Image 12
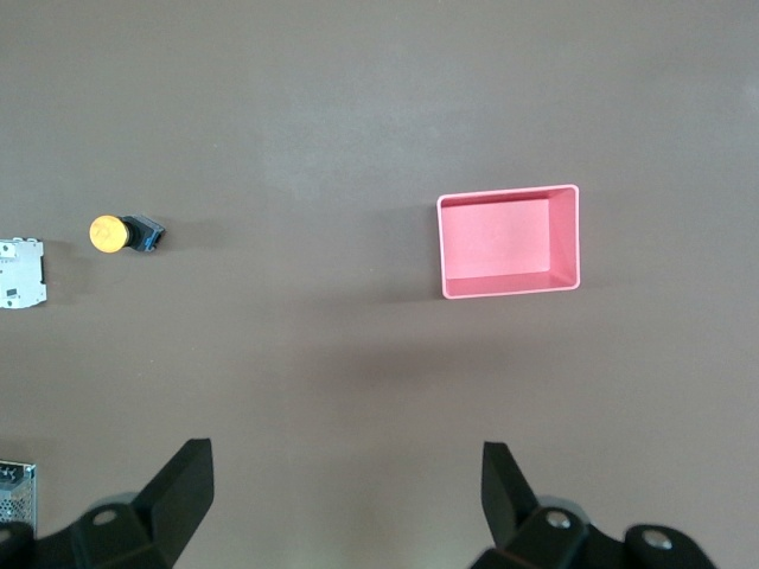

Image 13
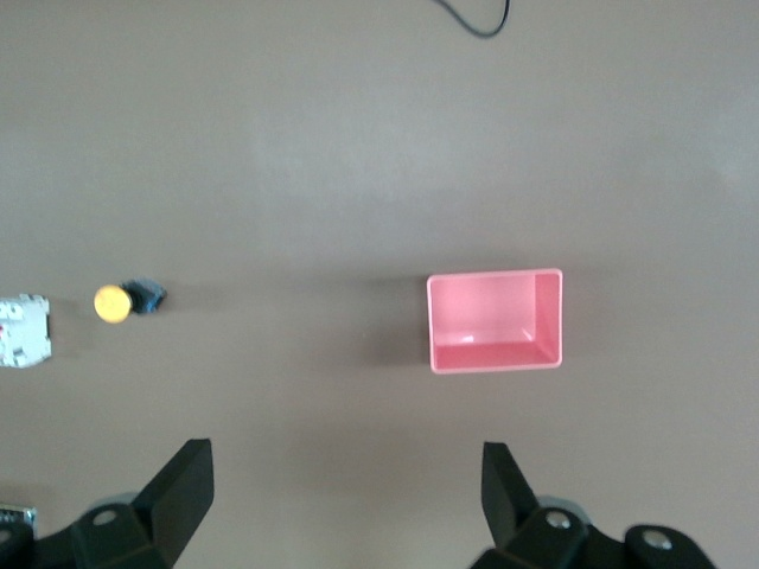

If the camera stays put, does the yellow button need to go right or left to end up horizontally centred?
right
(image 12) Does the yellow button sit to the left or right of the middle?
left
